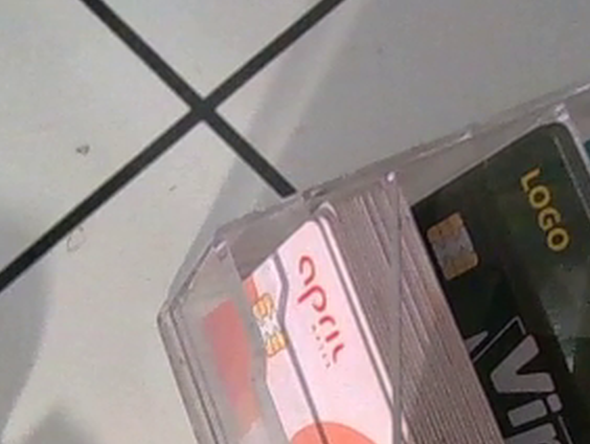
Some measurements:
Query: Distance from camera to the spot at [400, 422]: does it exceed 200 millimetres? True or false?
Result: false
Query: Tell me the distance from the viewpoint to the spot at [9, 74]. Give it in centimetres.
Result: 21.5 centimetres
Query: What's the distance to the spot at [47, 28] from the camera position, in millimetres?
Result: 219 millimetres
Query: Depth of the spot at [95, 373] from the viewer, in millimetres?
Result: 190 millimetres
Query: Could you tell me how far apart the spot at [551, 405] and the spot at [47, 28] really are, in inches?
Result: 6.1 inches
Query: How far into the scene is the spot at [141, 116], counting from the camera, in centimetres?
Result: 21.1 centimetres
